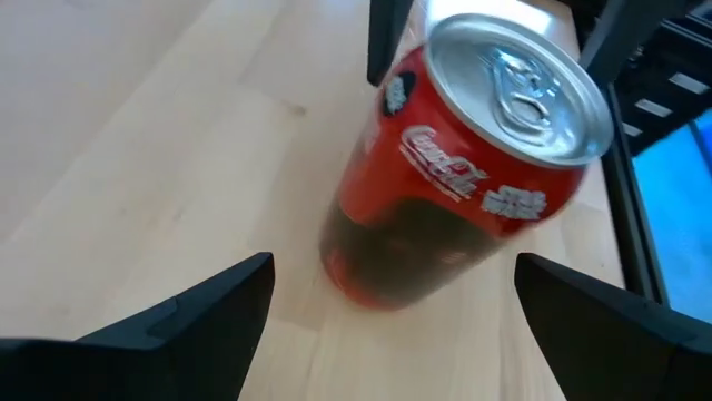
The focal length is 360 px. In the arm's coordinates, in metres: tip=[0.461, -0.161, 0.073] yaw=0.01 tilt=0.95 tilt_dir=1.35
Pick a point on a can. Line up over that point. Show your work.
Can: pixel (487, 131)
Spot straight below the gripper: (332, 328)
Error right in the image ≈ 0.008 m
Error up in the image ≈ 0.018 m
Image right, in the arm's axes = (cos(yaw), sin(yaw)) = (cos(0.01), sin(0.01)) = (1.000, 0.010)
Image up, in the arm's axes = (-sin(yaw), cos(yaw)) = (-0.010, 1.000)
Move = error right × image right + error up × image up = 0.008 × (1.000, 0.010) + 0.018 × (-0.010, 1.000) = (0.008, 0.018) m
Goal = tip + move = (0.461, -0.161) + (0.008, 0.018) = (0.469, -0.143) m
Length of the move = √(0.008² + 0.018²) = 0.01970 m
Lined up to begin with (within 0.02 m)? 0.01970 < 0.02, so yes
